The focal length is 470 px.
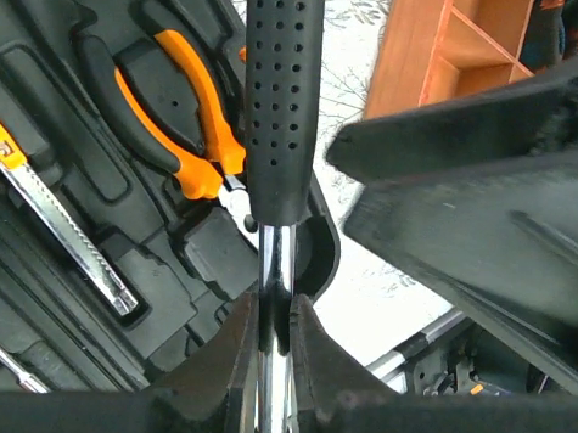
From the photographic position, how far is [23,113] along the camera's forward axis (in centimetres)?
19.2

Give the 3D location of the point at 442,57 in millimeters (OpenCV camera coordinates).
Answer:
(117, -121, 368)

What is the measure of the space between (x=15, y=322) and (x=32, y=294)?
15 millimetres

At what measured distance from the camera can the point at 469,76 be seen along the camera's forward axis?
37.8 centimetres

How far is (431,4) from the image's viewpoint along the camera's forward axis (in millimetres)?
312

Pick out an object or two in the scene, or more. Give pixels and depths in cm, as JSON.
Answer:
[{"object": "knife", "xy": [27, 179], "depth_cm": 19.5}, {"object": "driver", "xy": [285, 82], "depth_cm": 11.3}]

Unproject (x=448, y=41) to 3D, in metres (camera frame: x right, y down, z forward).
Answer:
(0.113, -0.123, 0.342)

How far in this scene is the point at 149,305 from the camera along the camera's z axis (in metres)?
0.232

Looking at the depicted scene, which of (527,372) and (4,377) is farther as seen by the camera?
(527,372)

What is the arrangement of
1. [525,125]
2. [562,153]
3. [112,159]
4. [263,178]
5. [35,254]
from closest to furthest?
1. [562,153]
2. [263,178]
3. [525,125]
4. [35,254]
5. [112,159]

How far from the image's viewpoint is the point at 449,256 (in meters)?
0.105

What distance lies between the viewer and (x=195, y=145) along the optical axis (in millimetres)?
246

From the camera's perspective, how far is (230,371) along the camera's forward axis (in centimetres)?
8.5

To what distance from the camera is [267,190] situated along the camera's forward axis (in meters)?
0.122

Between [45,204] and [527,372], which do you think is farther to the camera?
[527,372]

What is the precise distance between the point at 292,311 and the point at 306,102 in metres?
0.055

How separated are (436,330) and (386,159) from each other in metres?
0.298

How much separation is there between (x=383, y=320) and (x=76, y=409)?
359mm
